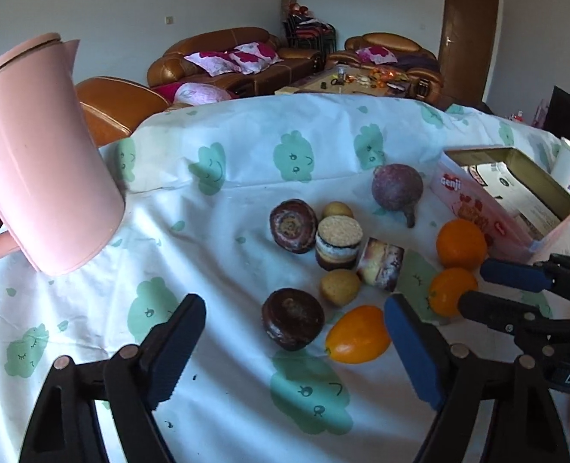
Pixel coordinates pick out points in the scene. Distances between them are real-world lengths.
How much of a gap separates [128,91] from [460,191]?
1184mm

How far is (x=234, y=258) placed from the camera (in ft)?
0.669

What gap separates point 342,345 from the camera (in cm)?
13.3

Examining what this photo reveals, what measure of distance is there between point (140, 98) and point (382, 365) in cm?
116.7

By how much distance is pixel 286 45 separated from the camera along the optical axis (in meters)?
3.385

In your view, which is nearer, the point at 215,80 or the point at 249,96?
the point at 215,80

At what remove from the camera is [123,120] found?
802 mm

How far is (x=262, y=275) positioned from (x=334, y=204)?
8.4cm

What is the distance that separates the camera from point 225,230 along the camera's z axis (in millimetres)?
226

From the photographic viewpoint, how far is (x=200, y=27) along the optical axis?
7.047 feet

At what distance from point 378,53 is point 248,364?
3.725 meters

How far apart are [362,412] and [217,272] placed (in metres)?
0.140

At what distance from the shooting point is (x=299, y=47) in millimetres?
3263

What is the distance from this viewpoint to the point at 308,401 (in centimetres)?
12.7

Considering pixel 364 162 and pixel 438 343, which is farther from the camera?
pixel 364 162

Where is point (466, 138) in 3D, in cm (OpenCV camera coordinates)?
(25.5, -13.1, 28.9)

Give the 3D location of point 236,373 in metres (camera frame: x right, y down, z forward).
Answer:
(-0.030, 0.085, 0.140)

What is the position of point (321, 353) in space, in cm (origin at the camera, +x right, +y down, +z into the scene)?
(2.3, 7.6, 15.1)

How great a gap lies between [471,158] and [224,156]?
1.011 feet

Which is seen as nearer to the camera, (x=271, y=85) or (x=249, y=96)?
(x=249, y=96)

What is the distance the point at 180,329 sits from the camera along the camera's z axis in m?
0.086

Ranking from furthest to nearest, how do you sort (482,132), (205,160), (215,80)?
(215,80) → (482,132) → (205,160)

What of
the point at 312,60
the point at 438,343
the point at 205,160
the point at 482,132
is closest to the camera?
the point at 438,343
